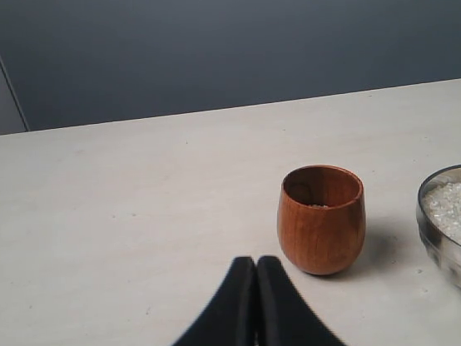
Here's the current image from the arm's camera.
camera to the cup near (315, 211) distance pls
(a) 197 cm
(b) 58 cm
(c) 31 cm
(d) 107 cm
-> c
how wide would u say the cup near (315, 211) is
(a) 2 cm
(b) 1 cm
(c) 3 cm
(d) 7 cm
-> d
